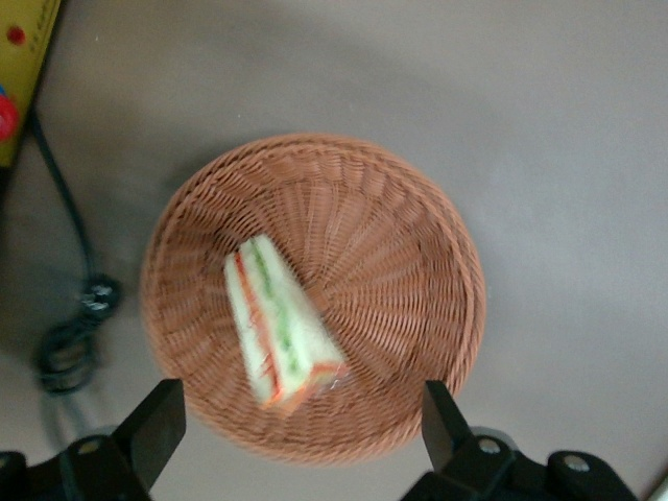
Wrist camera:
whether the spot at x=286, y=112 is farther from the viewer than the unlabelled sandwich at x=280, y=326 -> yes
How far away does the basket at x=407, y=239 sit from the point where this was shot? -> roughly 0.363 metres
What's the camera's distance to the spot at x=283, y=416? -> roughly 0.393 metres
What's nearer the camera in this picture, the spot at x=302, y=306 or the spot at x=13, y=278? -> the spot at x=302, y=306
